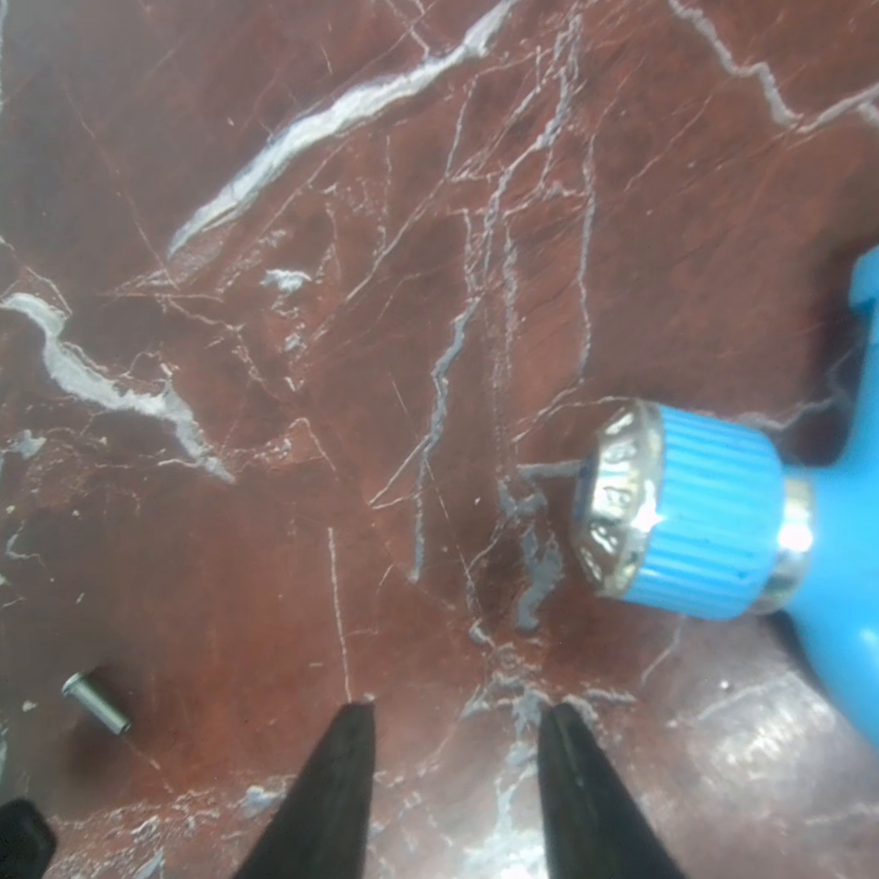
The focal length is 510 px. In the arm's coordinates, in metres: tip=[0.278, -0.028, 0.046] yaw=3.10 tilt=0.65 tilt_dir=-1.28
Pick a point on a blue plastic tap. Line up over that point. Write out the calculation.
Blue plastic tap: at (835, 504)
Spot straight below the gripper: (491, 672)
Offset right in the picture ~ 0.068 m
Offset up in the picture ~ 0.039 m
Picture right, in the arm's axes = (cos(yaw), sin(yaw)) = (cos(3.10), sin(3.10)) = (-0.999, 0.042)
Picture up, in the arm's axes = (-sin(yaw), cos(yaw)) = (-0.042, -0.999)
Move = offset right * picture right + offset up * picture up = 0.068 * (-0.999, 0.042) + 0.039 * (-0.042, -0.999) = (-0.070, -0.036) m
Target = tip + move = (0.278, -0.028) + (-0.070, -0.036) = (0.208, -0.064) m
Length of the move = sqrt((-0.070)**2 + (-0.036)**2) = 0.079 m
Already lined up (within 0.02 m)? 0.079 >= 0.02, so no
